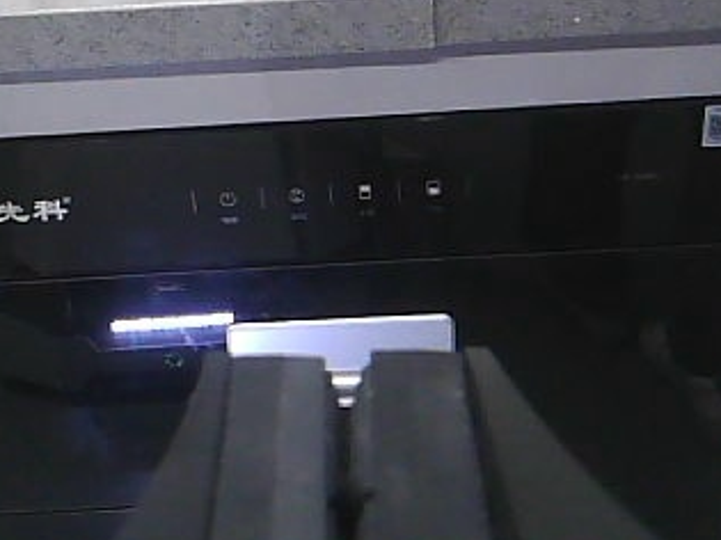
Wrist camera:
(1) Let me know the depth of the point at [543, 1]. (in mm)
Solution: 707 millimetres.
(2) distance camera the point at [133, 392]
(in mm)
Solution: 865 millimetres.
(3) Is it more than 400 millimetres from the camera to the point at [669, 241]?
Solution: Yep.
(4) From this vantage point, how far off is the point at [577, 261]? (in mm)
Solution: 812 millimetres.
(5) Estimate the true distance between the point at [577, 261] and the point at [133, 392]. (in mm)
Solution: 342 millimetres.
(6) Let me know the depth of the point at [692, 282]. (in mm)
Solution: 820 millimetres.
